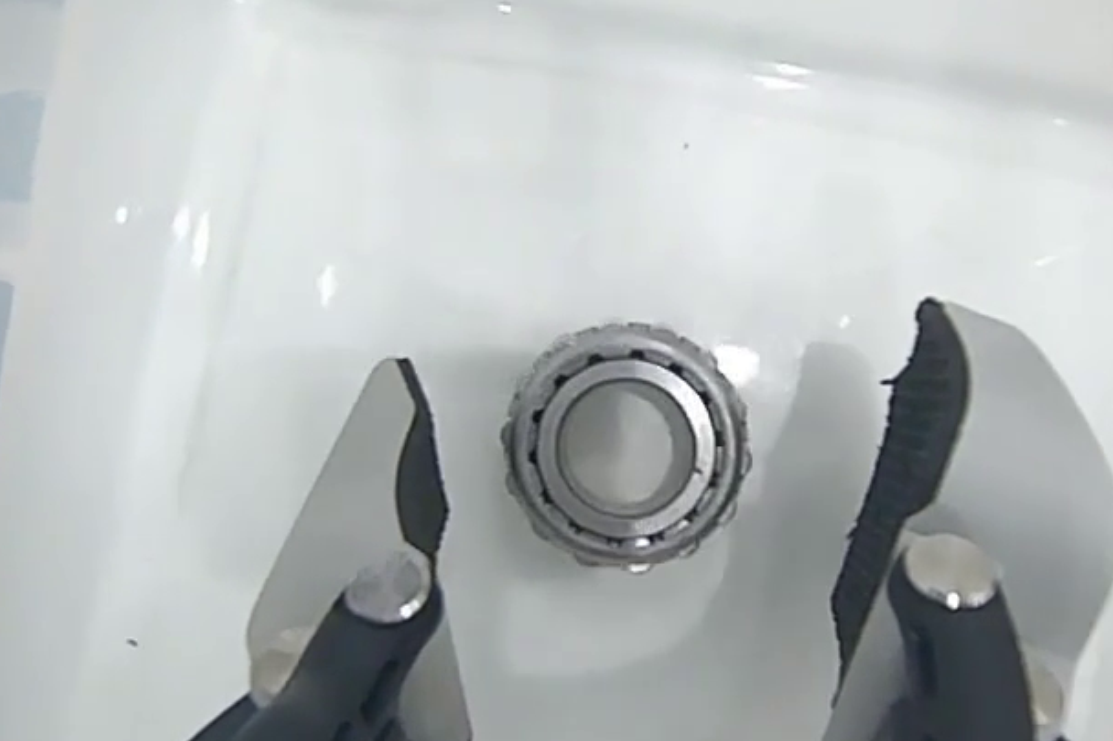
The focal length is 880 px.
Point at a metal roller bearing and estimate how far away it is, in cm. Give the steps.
Position in the image: (628, 472)
Edges: (610, 324), (643, 570)
Span in pixels = sqrt((643 - 610)**2 + (570 - 324)**2) = 248 px
Physical span ~ 3.6 cm
Depth = focal length * physical span / span in pixels = 880 * 3.6 / 248 = 12.8 cm
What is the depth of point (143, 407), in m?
0.141
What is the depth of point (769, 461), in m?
0.141
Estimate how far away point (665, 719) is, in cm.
14.0
